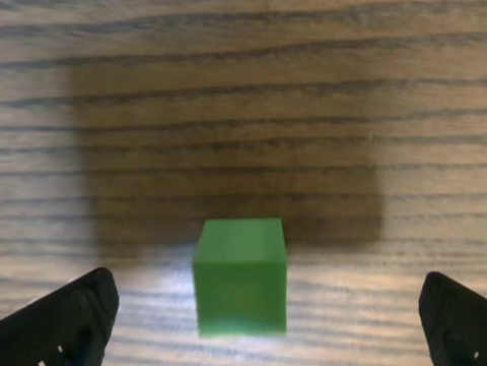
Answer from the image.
Side to side, the width of the green cube is about 26mm.
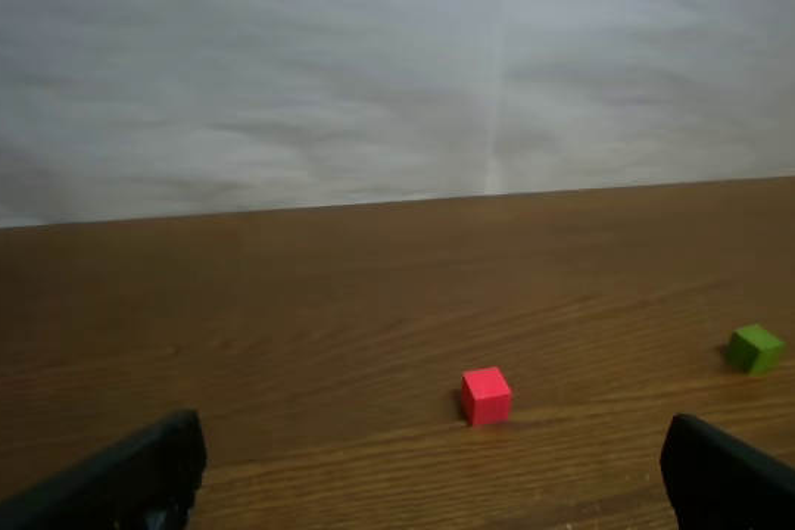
Side to side, the width of the red cube is about 34mm.
